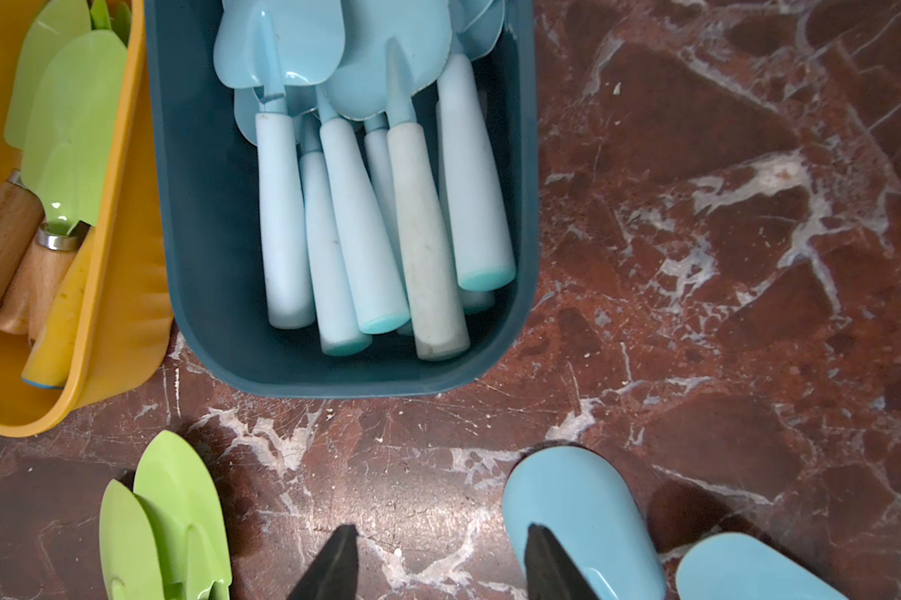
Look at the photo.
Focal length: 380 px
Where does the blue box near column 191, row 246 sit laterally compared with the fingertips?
left by 4.8 in
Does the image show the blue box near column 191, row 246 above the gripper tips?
yes
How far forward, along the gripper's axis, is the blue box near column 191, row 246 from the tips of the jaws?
4.6 in
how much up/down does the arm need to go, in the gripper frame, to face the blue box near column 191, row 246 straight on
up by 1.4 in
